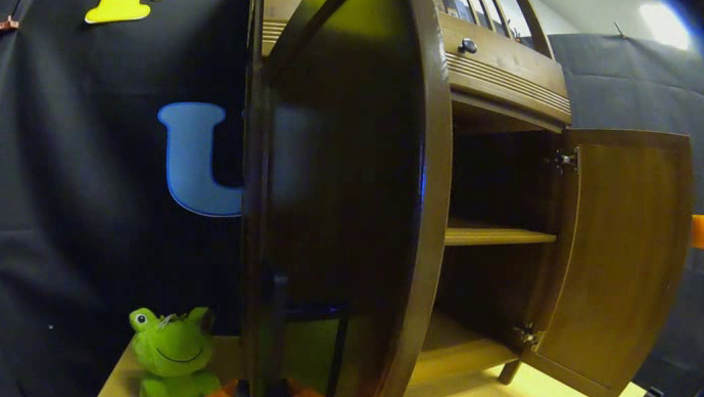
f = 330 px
Which lies at the greater depth: the green frog toy @ <172, 361> or point <365, 379>? -> green frog toy @ <172, 361>
Can you tell me whether point <479, 380> or point <341, 293> is closer to the camera? -> point <341, 293>
Between point <88, 18> and the green frog toy @ <172, 361>, how far is it? In inches, please. Number only. -> 36.7
Say the depth of point <71, 59>. In inches, please. Number only. -> 20.2
